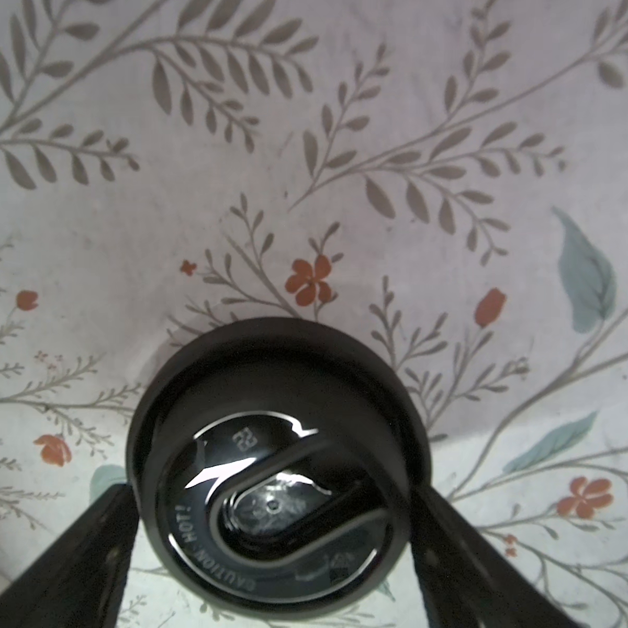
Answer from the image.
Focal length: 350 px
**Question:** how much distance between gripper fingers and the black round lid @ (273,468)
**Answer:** 0.6 inches

